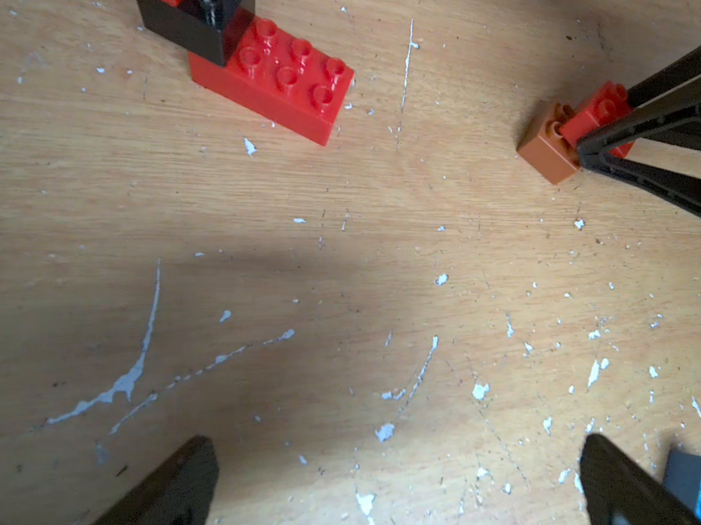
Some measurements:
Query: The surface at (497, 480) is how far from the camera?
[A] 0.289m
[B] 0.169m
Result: [B]
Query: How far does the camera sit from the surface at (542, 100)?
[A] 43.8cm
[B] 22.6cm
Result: [B]
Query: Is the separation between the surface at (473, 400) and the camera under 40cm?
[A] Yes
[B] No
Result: [A]
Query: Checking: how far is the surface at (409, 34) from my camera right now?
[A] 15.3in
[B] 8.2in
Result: [B]
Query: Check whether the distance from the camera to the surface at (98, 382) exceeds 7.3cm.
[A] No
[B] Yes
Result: [B]
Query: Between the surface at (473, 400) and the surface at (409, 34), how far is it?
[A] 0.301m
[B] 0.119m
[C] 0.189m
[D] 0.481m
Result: [C]
